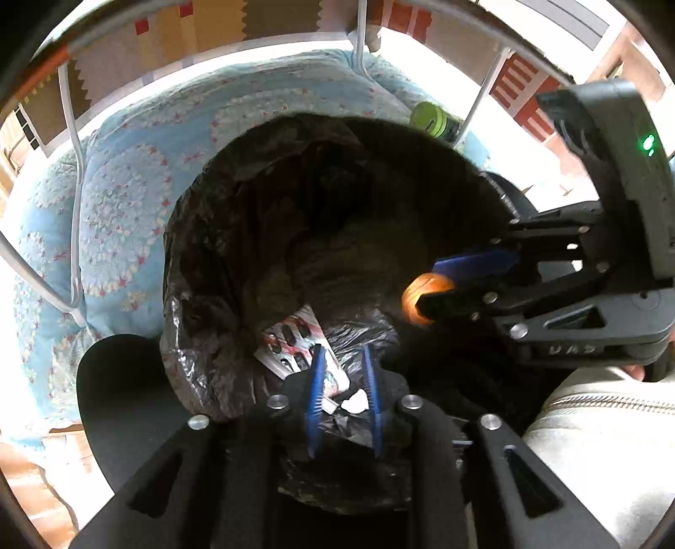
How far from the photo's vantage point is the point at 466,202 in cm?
18.0

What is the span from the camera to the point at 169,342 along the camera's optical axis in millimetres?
88

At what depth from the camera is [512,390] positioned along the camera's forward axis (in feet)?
0.47

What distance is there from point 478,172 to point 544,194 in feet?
3.17

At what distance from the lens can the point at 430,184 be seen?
0.19 metres

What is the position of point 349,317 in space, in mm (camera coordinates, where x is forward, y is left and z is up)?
(272, -5, -30)

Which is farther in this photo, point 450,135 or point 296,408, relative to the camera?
point 450,135

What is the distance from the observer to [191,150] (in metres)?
0.28

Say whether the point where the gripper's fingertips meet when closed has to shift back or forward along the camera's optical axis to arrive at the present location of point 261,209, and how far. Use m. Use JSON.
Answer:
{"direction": "forward", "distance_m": 0.020}

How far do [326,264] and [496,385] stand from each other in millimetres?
201

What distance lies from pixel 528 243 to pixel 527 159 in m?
0.62

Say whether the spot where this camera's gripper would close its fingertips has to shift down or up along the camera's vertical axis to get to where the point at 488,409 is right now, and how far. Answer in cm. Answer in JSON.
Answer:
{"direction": "down", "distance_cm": 5.0}

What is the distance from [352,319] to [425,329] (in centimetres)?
8.0

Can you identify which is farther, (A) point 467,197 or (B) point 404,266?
(B) point 404,266

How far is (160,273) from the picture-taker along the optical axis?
0.792 feet

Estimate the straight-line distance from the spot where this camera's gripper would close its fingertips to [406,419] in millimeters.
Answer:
63

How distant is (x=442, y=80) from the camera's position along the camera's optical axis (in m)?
0.53

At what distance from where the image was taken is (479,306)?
11.2 centimetres

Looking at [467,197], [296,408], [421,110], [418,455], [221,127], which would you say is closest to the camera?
[418,455]

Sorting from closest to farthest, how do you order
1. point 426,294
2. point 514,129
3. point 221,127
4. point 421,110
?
point 426,294 < point 221,127 < point 421,110 < point 514,129

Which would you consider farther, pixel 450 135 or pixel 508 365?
pixel 450 135

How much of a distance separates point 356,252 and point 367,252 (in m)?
0.01

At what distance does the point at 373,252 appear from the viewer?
27.8 cm

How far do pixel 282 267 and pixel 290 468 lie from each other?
0.665 feet

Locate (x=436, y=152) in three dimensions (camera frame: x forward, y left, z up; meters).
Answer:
(0.161, -0.067, 0.099)

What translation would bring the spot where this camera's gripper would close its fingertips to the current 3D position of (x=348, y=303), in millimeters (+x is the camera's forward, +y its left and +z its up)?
(144, -5, 19)

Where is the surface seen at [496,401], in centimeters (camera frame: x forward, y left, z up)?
(14.6, -10.7, -7.9)
